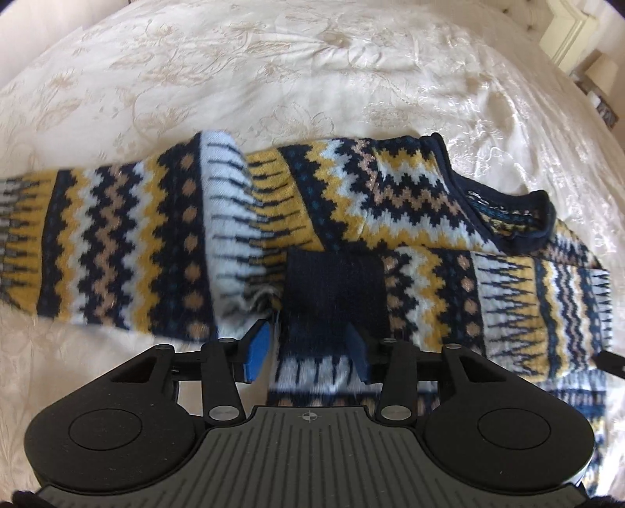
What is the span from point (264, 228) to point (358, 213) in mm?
70

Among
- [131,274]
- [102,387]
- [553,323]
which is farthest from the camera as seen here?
[553,323]

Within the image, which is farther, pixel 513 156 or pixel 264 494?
pixel 513 156

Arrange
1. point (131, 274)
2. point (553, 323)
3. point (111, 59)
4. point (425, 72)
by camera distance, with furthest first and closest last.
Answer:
point (425, 72), point (111, 59), point (553, 323), point (131, 274)

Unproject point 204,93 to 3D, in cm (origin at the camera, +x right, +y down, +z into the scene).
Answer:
(-10.1, -16.3, 23.6)

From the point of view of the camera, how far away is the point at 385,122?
259 mm

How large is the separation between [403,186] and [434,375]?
0.171 meters

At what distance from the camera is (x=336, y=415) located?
0.201ft

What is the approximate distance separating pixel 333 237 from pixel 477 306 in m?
0.120

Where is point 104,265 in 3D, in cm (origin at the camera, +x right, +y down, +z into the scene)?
(-13.3, 0.3, 15.6)

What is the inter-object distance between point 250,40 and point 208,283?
332mm

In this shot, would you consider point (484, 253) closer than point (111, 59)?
Yes

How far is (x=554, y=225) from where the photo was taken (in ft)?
0.802

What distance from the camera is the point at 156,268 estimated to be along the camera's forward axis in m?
0.156

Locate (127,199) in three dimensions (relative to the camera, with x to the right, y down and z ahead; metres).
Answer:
(-0.127, -0.043, 0.172)

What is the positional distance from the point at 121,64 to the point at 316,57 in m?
0.245

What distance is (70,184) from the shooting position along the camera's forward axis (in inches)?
6.29

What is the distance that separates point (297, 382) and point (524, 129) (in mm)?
488

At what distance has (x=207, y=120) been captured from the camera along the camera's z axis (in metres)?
0.220

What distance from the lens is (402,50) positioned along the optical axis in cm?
36.7

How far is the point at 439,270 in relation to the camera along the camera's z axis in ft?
0.643

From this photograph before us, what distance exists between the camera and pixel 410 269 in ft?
0.630

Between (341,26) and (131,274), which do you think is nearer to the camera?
(131,274)
